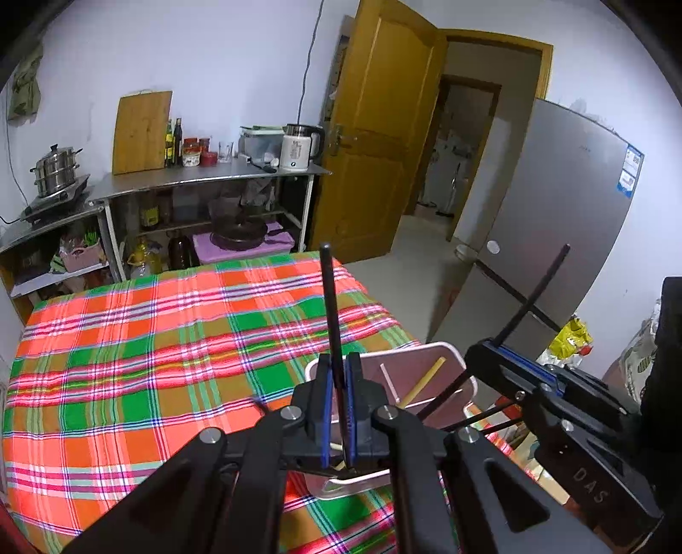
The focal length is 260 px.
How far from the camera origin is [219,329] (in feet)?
1.181

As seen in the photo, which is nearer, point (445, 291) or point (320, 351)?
point (320, 351)

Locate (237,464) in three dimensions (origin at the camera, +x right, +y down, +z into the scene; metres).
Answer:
(-0.029, 0.050, 0.061)

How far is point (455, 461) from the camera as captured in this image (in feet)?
0.189

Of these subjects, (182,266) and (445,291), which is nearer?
(182,266)

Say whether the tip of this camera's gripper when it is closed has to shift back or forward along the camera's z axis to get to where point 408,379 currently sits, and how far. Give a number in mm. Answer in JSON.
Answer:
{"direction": "forward", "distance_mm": 116}

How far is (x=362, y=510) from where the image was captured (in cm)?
21.1

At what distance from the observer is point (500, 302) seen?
36.62 inches

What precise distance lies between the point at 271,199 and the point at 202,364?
1344 millimetres

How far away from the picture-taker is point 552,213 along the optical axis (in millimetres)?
669

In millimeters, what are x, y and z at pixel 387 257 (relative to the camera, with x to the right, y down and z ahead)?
(419, -298, 2146)

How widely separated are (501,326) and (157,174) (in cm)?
167.7

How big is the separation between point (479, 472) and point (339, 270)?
1.738ft

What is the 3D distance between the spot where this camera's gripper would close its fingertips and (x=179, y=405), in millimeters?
253

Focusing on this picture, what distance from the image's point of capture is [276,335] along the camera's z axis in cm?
37.8

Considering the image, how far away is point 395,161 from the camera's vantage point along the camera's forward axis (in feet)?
5.244

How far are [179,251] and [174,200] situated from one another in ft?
1.011

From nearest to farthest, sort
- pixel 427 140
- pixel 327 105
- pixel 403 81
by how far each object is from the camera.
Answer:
pixel 403 81 → pixel 327 105 → pixel 427 140

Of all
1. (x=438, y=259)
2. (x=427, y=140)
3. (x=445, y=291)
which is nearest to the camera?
(x=445, y=291)

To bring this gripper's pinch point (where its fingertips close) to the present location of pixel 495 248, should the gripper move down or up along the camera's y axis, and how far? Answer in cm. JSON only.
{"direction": "up", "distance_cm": 21.5}

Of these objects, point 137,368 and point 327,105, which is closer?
point 137,368

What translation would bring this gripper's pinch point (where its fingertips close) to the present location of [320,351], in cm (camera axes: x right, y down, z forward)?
(-2.3, 5.1, 24.8)

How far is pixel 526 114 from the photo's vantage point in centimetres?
155.9

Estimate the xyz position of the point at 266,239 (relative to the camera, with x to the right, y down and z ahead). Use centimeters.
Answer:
(-37.4, -28.5, 134.0)

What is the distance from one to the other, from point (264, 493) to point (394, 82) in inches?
69.18

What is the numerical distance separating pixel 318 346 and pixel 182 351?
20.0cm

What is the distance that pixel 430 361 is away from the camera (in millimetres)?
245
